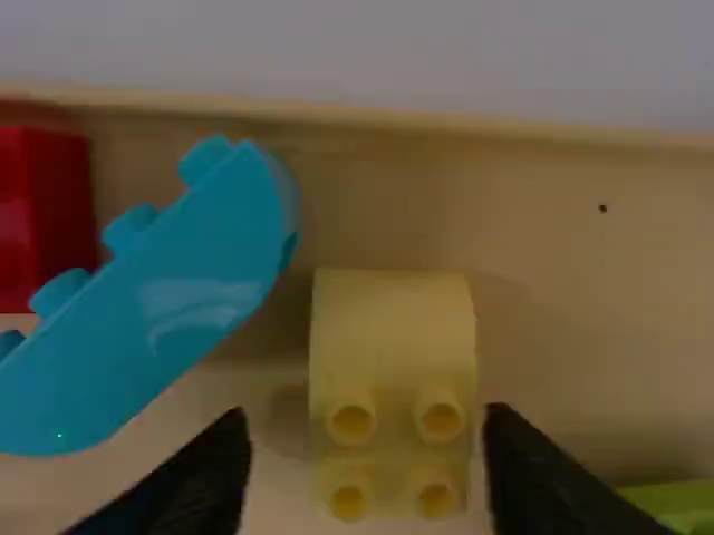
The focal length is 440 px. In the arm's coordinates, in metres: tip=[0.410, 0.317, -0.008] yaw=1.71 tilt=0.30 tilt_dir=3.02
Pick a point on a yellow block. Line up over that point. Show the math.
Yellow block: pixel (393, 336)
Going straight down, the gripper lands at: (368, 429)
Error right in the image ≈ 0.004 m
Error up in the image ≈ 0.024 m
Image right, in the arm's axes = (cos(yaw), sin(yaw)) = (cos(1.71), sin(1.71)) = (-0.139, 0.990)
Image up, in the arm's axes = (-sin(yaw), cos(yaw)) = (-0.990, -0.139)
Move = error right · image right + error up · image up = 0.004 · (-0.139, 0.990) + 0.024 · (-0.990, -0.139) = (-0.024, 0.001) m
Target = tip + move = (0.410, 0.317) + (-0.024, 0.001) = (0.386, 0.318) m
Length of the move = √((-0.024)² + 0.001²) = 0.024 m
Lined up before the move (within 0.02 m)? 0.024 ≥ 0.02, so no
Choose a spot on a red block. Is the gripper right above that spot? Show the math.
Red block: pixel (45, 213)
Going straight down, the gripper lands at: (368, 429)
Error right in the image ≈ -0.057 m
Error up in the image ≈ 0.047 m
Image right, in the arm's axes = (cos(yaw), sin(yaw)) = (cos(1.71), sin(1.71)) = (-0.139, 0.990)
Image up, in the arm's axes = (-sin(yaw), cos(yaw)) = (-0.990, -0.139)
Move = error right · image right + error up · image up = -0.057 · (-0.139, 0.990) + 0.047 · (-0.990, -0.139) = (-0.039, -0.063) m
Target = tip + move = (0.410, 0.317) + (-0.039, -0.063) = (0.371, 0.254) m
Length of the move = √((-0.039)² + (-0.063)²) = 0.074 m
Lined up (within 0.02 m)? 0.074 ≥ 0.02, so no
